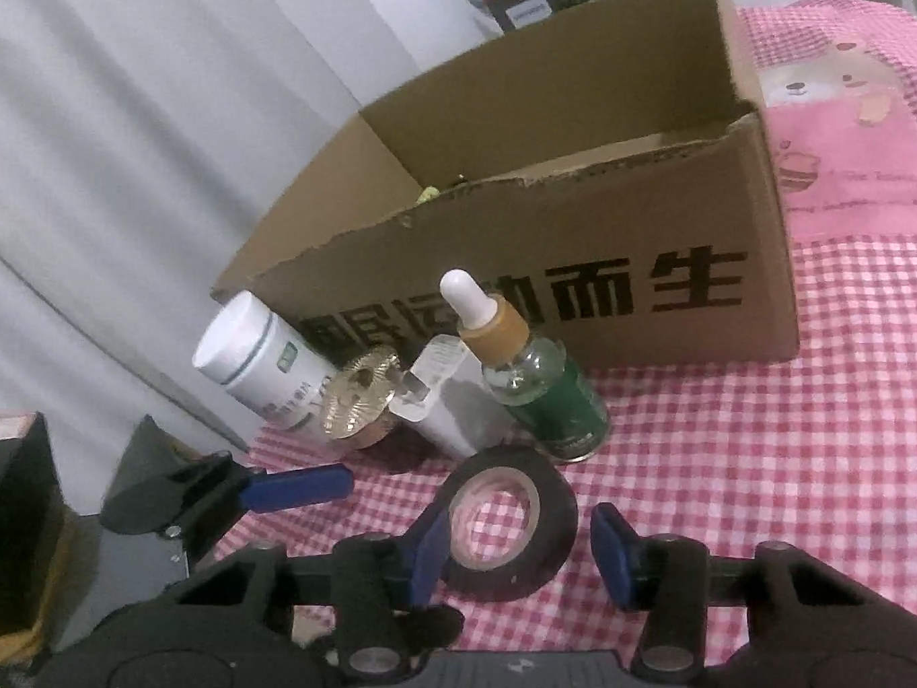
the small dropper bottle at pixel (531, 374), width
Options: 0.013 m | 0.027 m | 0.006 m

0.027 m

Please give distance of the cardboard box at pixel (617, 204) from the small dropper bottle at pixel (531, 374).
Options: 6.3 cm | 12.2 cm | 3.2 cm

6.3 cm

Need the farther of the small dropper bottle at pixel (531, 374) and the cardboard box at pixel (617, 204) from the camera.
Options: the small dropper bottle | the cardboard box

the small dropper bottle

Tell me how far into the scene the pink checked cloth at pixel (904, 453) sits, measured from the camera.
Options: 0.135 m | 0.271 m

0.135 m

